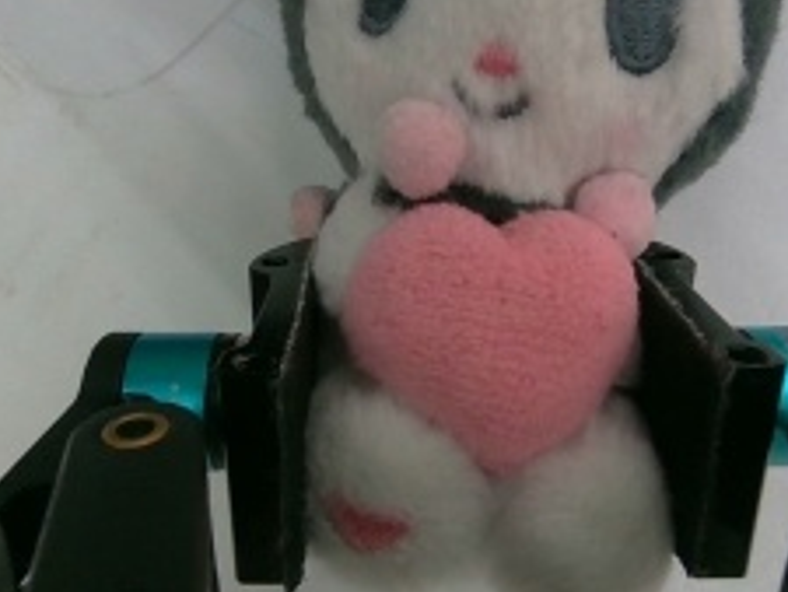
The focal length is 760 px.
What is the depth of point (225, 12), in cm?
15.3
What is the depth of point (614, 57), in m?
0.06
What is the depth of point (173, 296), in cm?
14.5
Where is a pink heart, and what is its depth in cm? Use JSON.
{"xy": [492, 313], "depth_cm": 5.9}
